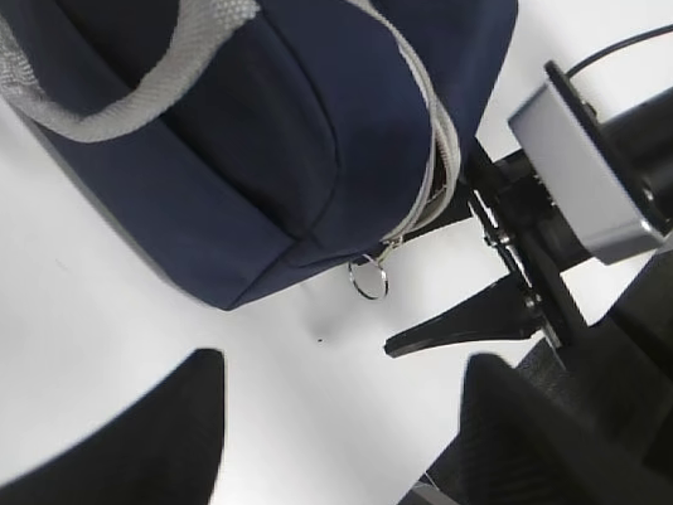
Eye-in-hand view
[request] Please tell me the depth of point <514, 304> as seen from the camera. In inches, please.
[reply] 10.4
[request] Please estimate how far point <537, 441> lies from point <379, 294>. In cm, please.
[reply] 28.9
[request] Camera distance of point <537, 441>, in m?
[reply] 0.085
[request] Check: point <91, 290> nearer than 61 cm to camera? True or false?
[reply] true
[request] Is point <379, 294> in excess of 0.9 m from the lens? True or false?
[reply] false
